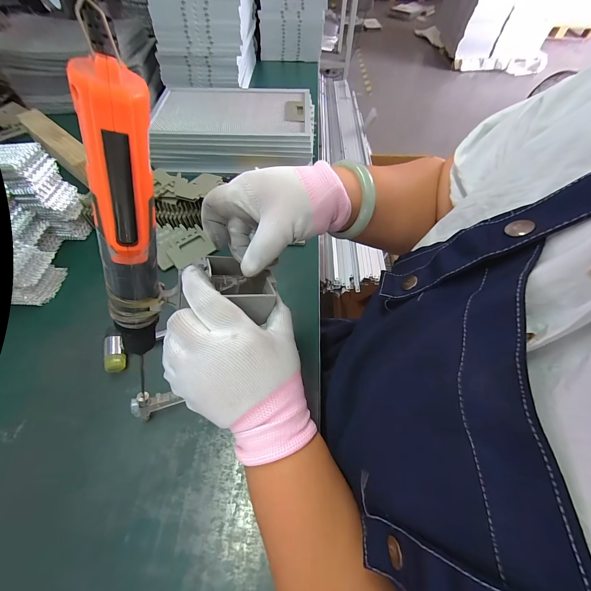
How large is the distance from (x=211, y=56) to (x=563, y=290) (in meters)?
0.85

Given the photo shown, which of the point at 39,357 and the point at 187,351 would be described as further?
the point at 39,357

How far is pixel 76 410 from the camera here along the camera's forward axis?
0.34 meters

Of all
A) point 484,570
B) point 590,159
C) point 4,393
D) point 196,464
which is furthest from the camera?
point 4,393

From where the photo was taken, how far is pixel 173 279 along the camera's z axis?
445mm

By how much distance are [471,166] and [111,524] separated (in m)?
0.50

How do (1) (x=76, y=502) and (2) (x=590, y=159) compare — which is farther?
(1) (x=76, y=502)

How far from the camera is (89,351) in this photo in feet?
1.24

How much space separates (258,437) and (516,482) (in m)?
0.15

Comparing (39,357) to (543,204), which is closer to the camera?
(543,204)

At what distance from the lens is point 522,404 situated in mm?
115

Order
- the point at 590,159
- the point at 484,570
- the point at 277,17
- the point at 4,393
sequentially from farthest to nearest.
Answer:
the point at 277,17
the point at 4,393
the point at 590,159
the point at 484,570

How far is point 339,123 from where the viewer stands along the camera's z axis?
1.05 metres

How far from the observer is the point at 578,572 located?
95 millimetres

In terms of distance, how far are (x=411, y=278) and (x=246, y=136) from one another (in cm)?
46.3

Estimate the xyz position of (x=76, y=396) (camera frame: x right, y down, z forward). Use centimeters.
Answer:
(-29.1, 13.3, 35.2)

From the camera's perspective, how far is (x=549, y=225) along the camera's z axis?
153 millimetres

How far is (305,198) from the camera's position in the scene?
0.687 ft

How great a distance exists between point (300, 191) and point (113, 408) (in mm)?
354

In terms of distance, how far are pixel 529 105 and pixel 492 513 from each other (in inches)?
10.67

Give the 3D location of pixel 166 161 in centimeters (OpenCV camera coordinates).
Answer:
(-27.2, -28.4, 56.3)

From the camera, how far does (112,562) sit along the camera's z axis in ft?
0.85

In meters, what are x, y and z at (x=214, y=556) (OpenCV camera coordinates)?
(-0.081, 0.260, 0.264)
